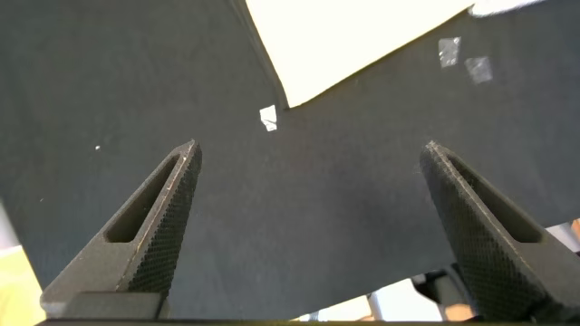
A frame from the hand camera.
Q1. Give me the depth of pixel column 575, row 106. In m, please.
A1. 0.300 m

Q2. How far from the camera would you say pixel column 565, row 263 is, in m?
A2. 0.069 m

Q3. How far is pixel column 421, row 277 from where the picture was taken, in m?
A3. 0.327 m

Q4. Estimate depth: pixel column 217, row 203. In m, please.
A4. 0.345 m

Q5. How much is the distance from pixel column 421, row 277 to pixel column 543, row 99, in m?
A5. 0.229 m

Q6. How far into the scene is pixel column 317, row 230, counting from the camera, in m?
A6. 0.335 m

Q7. Please tell me the depth of pixel column 543, row 99 as seen from the camera. In m, please.
A7. 0.303 m

Q8. Give me the depth of pixel column 513, row 189. In m, please.
A8. 0.311 m

